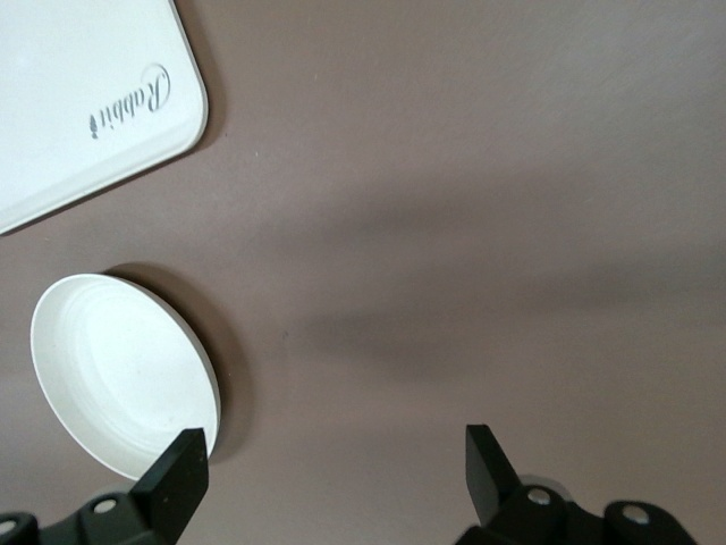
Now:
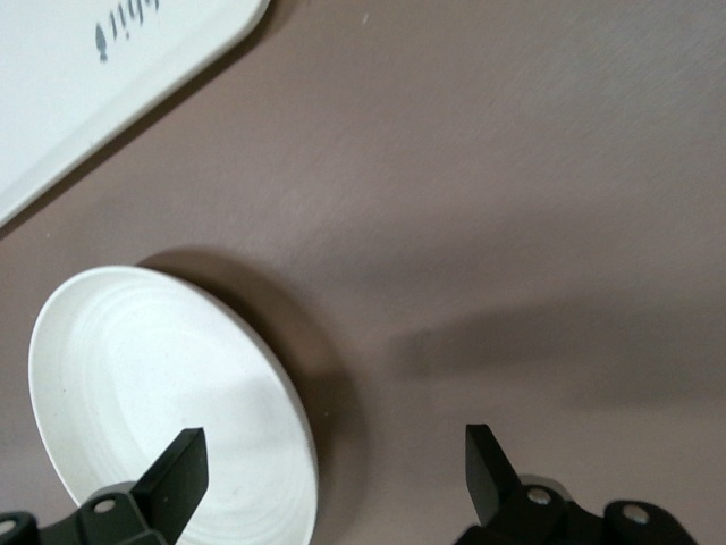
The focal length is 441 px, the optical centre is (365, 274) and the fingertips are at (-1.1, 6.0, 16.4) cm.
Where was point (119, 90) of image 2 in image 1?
[105, 158]
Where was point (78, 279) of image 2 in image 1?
[65, 281]
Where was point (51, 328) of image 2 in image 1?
[47, 308]
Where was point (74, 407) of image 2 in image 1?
[61, 358]
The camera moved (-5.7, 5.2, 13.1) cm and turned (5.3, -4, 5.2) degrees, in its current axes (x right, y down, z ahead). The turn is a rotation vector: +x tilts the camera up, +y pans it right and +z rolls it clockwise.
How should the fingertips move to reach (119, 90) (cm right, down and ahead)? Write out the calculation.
Same point in image 1: (105, 158)
Lens distortion: small
Corrected for the turn = (105, 158) rotated by (-5.3, 4, -5.2) degrees = (142, 225)
Parallax in y = 225 − 90 = 135 px
Pixels from centre = 225 − 274 = -49 px
Depth = (focal length × move down − pixels from centre × move ahead) ÷ parallax = (441 × 5.2 − (-49) × 13.1) ÷ 135 = (2293.2 − (-641.9)) ÷ 135 = 2935.1 ÷ 135 = 21.7 cm
Right of the camera ≈ -12.3 cm
Down from the camera ≈ -9.2 cm
From the fingertips = (right, down, depth) − fingertips = (-12.3, -9.2, 21.7) − (-1.1, 6.0, 16.4) = (-11.2, -15.2, 5.3) cm
Is that point where the fingertips would close? no
